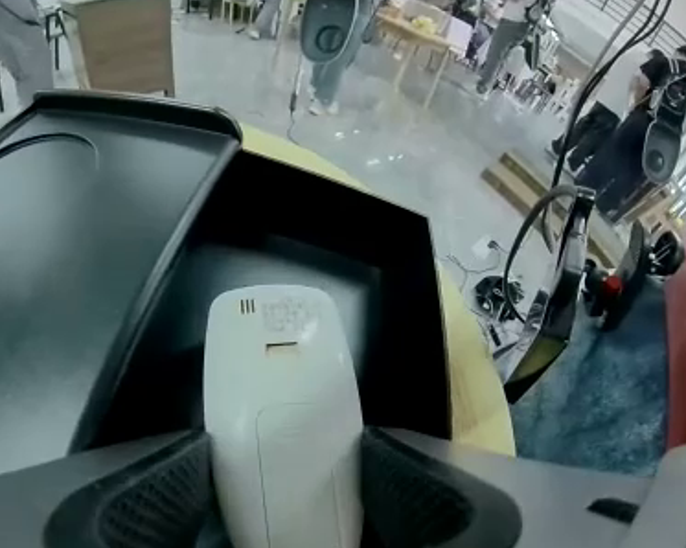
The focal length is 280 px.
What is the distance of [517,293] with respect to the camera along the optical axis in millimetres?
1517

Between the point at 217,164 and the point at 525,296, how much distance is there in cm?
181.1

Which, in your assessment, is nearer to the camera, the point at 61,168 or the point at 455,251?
the point at 61,168

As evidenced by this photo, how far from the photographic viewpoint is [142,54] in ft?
3.413

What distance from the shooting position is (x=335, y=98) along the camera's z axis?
6.154 ft

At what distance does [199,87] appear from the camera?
1.749m

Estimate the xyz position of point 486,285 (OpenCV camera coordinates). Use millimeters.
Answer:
(704, 51, 1337)

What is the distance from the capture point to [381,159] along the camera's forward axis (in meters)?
1.747

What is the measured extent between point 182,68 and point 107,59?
1.229 m

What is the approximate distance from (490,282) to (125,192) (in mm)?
1501

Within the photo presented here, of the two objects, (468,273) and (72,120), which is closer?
(72,120)

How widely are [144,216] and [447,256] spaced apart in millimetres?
1456

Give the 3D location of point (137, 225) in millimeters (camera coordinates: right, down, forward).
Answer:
(-74, -19, 84)

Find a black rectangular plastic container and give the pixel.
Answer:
[10, 309]

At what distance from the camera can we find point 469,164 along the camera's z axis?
2133 millimetres

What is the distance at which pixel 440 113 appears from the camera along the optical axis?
102.02 inches

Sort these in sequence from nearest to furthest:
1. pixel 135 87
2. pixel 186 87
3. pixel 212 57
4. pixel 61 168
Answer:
pixel 61 168, pixel 135 87, pixel 186 87, pixel 212 57

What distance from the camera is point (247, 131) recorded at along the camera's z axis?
0.802ft
